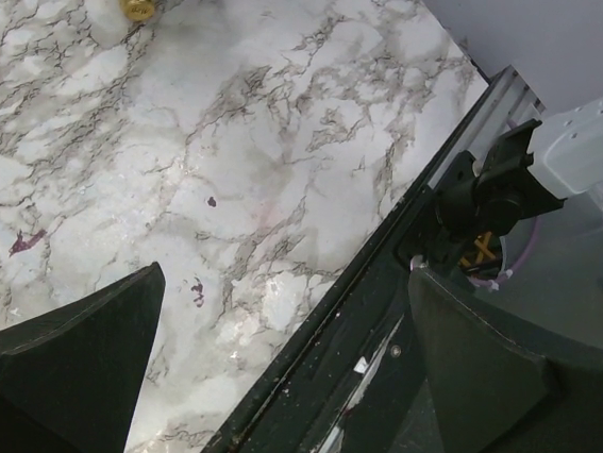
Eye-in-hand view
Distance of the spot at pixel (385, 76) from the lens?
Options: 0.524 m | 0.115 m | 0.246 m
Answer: 0.524 m
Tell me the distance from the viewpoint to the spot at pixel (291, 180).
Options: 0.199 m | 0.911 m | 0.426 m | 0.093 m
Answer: 0.426 m
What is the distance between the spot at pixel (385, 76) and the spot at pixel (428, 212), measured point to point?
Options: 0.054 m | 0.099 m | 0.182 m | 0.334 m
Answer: 0.182 m
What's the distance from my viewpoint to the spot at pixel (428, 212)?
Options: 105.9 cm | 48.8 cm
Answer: 48.8 cm
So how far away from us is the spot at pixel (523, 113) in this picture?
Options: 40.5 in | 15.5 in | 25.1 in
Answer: 25.1 in
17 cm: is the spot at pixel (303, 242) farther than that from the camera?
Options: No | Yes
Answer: Yes
